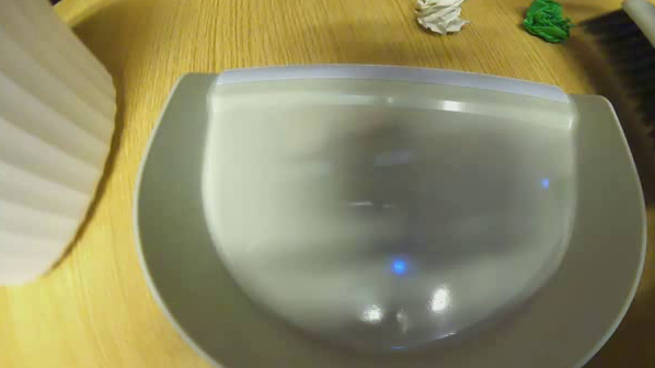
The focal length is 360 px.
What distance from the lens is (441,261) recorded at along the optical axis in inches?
4.96

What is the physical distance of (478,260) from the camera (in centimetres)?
12.4

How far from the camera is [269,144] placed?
0.148 meters

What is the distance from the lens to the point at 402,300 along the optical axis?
4.82 inches

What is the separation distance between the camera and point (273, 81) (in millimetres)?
147

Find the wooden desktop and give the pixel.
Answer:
(69, 357)

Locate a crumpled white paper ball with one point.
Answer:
[440, 10]

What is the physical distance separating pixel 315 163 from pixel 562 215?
0.356ft

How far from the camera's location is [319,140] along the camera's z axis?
145mm

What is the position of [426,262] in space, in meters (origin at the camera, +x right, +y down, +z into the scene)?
(0.037, 0.034, 0.127)

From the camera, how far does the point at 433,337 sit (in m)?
0.116

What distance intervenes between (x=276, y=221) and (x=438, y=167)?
0.070 metres

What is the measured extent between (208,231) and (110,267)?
5.7 cm

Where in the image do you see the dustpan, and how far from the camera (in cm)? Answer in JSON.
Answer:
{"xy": [387, 204], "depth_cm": 13.6}

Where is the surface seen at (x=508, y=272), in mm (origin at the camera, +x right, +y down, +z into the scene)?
(71, 39, 121)

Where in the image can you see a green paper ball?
(547, 20)

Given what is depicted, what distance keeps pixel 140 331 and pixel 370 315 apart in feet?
0.337

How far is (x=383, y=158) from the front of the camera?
0.140 m
